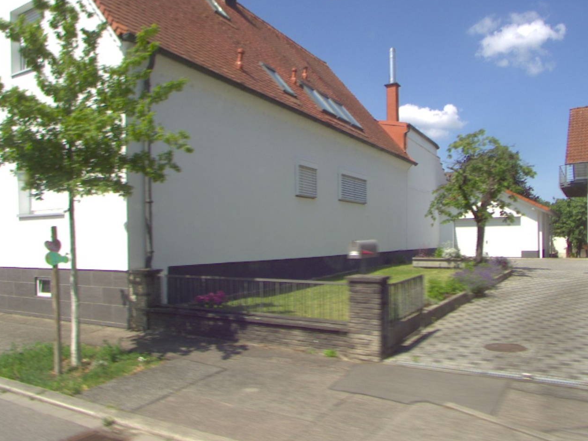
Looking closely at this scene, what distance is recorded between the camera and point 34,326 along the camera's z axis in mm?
8420

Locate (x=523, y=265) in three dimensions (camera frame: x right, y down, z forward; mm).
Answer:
(9615, 1833, 18848)

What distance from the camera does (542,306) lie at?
8.97 metres

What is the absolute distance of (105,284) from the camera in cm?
813

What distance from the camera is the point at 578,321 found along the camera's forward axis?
7.33 m

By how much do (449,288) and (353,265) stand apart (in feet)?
18.7

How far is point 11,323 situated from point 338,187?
9.30 m

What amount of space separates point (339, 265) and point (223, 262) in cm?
549

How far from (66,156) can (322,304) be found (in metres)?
4.87

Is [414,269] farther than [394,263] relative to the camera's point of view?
No

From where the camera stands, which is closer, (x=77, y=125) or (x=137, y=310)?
(x=77, y=125)

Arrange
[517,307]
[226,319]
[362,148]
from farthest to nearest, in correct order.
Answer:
[362,148] → [517,307] → [226,319]

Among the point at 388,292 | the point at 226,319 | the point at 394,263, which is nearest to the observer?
the point at 388,292

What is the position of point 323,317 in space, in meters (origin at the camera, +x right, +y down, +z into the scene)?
(0.45, 1.38, 6.69)

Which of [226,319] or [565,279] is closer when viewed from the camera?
[226,319]

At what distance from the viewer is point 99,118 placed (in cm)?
491

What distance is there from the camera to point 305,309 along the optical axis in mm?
8017

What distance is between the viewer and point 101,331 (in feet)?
25.1

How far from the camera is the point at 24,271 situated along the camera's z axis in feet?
31.3

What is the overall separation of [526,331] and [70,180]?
267 inches

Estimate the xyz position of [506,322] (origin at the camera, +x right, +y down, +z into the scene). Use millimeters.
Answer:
(3560, 1652, 7523)

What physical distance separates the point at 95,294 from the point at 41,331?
1015 millimetres

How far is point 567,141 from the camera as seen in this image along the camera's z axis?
942 inches
